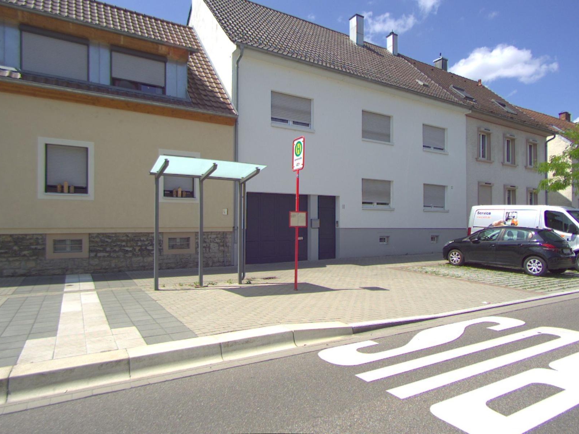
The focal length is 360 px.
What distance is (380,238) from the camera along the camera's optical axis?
16361mm

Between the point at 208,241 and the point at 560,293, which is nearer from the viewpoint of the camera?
the point at 560,293

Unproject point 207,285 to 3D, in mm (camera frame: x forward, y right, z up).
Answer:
(8572, -1990, -1612)

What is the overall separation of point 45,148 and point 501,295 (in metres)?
11.9

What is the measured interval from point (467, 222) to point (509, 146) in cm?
955

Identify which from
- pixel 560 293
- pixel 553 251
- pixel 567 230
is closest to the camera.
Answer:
pixel 560 293

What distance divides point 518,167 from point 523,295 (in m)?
17.6

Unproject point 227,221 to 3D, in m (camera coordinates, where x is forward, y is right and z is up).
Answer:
(12.13, -2.14, -0.15)

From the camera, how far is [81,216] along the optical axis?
981 cm

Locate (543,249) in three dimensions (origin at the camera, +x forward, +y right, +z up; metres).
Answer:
(10.79, 7.48, -0.92)

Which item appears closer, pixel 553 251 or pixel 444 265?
pixel 553 251

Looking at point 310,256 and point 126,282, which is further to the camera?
point 310,256

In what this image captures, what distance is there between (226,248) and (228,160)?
292cm

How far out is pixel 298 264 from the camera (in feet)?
44.1

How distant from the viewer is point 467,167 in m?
19.9

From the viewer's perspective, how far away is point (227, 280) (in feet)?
31.3

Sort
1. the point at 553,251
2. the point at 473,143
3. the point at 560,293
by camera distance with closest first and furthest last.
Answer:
the point at 560,293
the point at 553,251
the point at 473,143

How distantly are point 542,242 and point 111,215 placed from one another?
12974 mm

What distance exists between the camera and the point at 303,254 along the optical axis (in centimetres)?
1422

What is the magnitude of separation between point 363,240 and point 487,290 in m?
7.07

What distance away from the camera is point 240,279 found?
883cm

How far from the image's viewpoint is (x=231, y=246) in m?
12.3

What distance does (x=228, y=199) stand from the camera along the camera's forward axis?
12.1m
